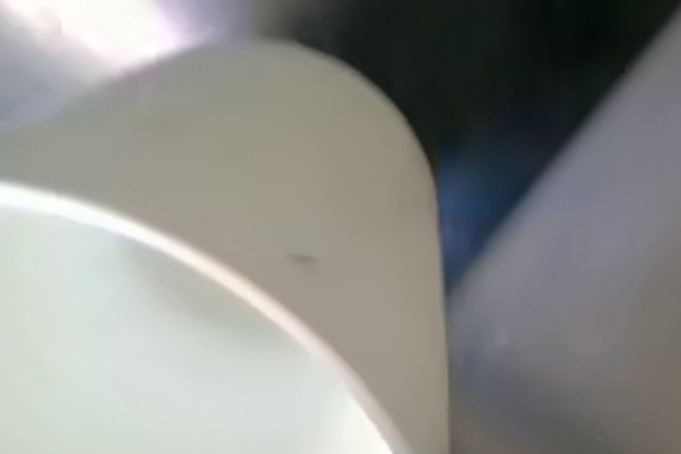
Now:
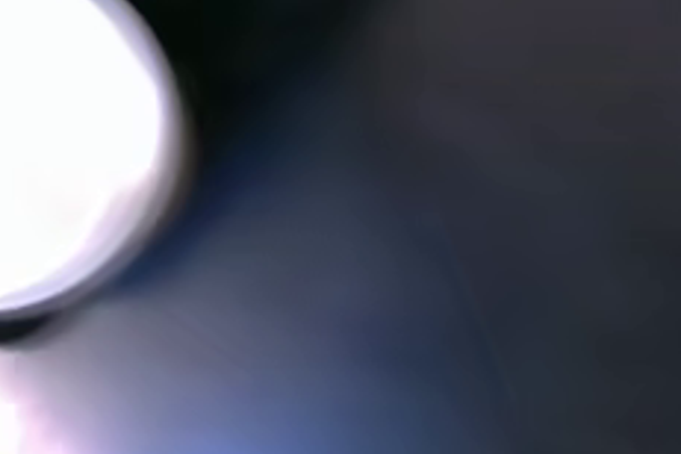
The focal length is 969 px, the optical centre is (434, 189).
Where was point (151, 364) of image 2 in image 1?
out of view
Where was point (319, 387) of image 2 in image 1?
out of view
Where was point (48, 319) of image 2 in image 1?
out of view
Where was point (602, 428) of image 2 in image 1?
out of view
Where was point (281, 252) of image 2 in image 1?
out of view
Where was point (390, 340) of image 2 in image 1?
out of view
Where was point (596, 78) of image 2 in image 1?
out of view
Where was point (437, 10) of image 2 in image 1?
out of view
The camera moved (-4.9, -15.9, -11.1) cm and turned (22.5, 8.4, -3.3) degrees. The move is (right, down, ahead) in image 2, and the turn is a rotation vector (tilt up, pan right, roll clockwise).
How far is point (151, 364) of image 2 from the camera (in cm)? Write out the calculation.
Match in image 1: out of view, so can't triangulate
Depth ≈ 29.2 cm
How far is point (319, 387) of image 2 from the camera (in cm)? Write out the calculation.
Match in image 1: out of view, so can't triangulate
Depth ≈ 29.6 cm
